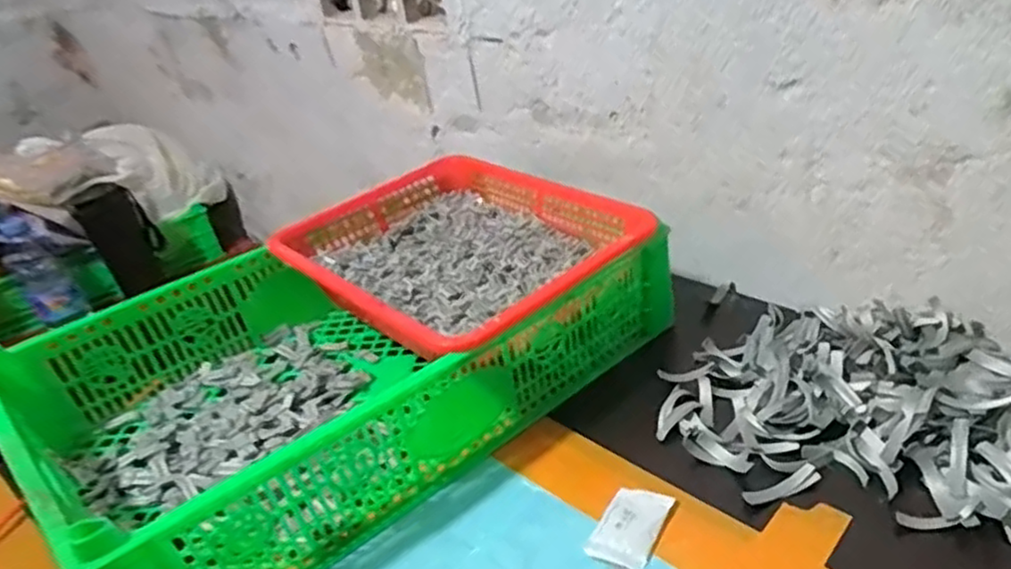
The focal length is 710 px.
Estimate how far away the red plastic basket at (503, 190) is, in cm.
64.2
